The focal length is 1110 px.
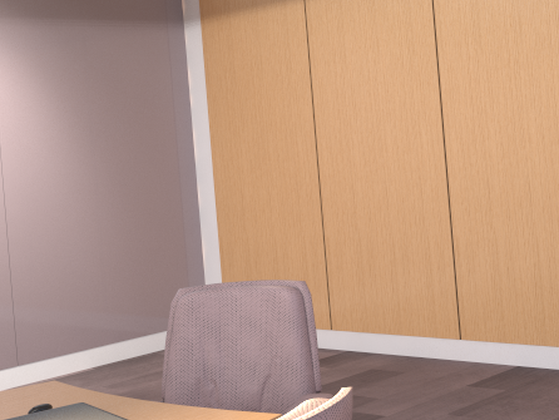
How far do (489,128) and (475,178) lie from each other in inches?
12.5

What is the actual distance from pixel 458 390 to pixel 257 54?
292 centimetres

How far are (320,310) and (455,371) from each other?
1358mm

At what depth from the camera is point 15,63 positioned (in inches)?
290

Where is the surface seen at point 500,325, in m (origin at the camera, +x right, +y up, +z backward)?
(1.30, -0.68, -6.48)

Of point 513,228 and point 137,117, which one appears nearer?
point 513,228

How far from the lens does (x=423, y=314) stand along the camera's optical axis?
6.91m

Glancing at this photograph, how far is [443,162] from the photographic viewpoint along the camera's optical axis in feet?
21.9

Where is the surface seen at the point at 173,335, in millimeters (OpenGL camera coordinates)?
(-344, -410, -3767)

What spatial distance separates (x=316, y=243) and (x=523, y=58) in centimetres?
207

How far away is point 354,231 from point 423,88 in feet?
3.62

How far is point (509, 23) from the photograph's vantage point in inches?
244

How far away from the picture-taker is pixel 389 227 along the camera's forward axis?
23.1 ft

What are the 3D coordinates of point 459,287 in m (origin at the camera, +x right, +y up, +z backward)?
(1.08, -0.47, -6.68)

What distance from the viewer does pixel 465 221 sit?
21.6ft

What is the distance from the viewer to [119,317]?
7908 mm

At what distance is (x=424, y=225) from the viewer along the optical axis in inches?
269

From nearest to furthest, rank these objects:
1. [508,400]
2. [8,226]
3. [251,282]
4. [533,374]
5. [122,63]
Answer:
[251,282], [508,400], [533,374], [8,226], [122,63]

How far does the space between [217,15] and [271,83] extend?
2.41 ft

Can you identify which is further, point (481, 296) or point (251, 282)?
point (481, 296)

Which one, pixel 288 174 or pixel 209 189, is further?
pixel 209 189

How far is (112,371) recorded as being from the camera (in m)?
7.55

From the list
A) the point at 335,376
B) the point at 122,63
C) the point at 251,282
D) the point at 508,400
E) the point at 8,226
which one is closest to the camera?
the point at 251,282
